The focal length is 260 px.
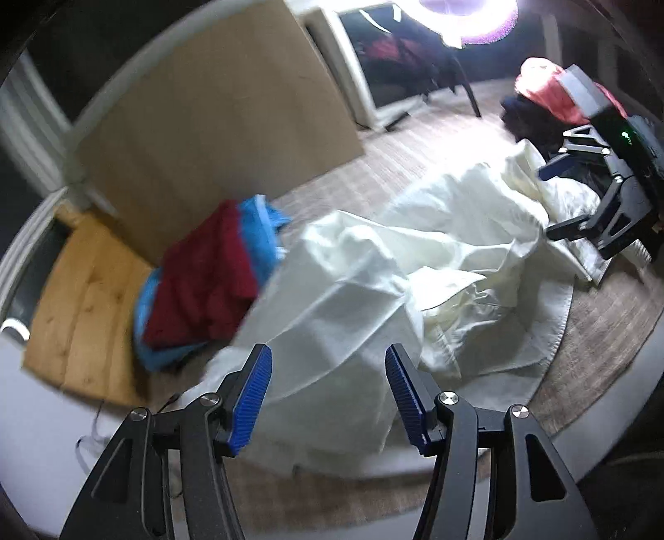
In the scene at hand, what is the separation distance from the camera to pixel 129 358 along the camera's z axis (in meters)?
0.352

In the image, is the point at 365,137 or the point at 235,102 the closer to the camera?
the point at 235,102

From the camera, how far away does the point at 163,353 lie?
308 mm

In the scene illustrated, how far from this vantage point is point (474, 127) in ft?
1.380

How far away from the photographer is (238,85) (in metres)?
0.332

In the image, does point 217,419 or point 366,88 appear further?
point 366,88

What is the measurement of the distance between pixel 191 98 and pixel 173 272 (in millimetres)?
322

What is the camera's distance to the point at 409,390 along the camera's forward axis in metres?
0.080

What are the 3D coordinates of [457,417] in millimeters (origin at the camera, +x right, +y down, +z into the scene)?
(39, 41, 62)

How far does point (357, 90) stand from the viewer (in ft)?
1.446

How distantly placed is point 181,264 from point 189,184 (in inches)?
6.77

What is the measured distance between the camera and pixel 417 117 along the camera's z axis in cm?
50.9

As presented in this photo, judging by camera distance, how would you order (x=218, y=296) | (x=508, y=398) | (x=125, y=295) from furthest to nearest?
(x=125, y=295) → (x=218, y=296) → (x=508, y=398)

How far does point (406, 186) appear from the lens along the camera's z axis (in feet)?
1.270

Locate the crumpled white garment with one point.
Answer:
(374, 266)

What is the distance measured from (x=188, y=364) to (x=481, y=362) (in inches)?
15.85

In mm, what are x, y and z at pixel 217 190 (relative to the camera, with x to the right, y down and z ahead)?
(-226, -180, 453)

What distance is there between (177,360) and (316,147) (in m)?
0.443
